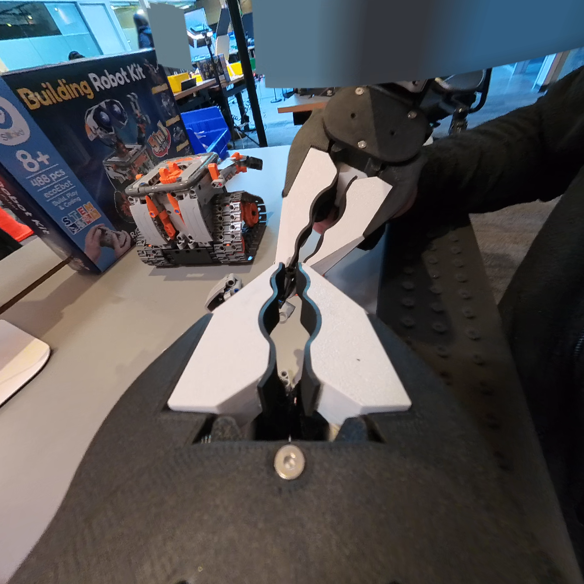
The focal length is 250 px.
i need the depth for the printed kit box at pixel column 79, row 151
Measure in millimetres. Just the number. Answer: 324
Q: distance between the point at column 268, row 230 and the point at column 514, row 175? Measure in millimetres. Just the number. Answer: 306
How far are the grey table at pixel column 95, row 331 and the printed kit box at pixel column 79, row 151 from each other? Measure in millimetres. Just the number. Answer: 240
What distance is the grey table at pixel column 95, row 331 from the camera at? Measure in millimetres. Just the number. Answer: 292
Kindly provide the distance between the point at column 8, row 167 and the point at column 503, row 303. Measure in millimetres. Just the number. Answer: 536
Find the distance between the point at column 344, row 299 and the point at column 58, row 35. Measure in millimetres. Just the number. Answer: 8044
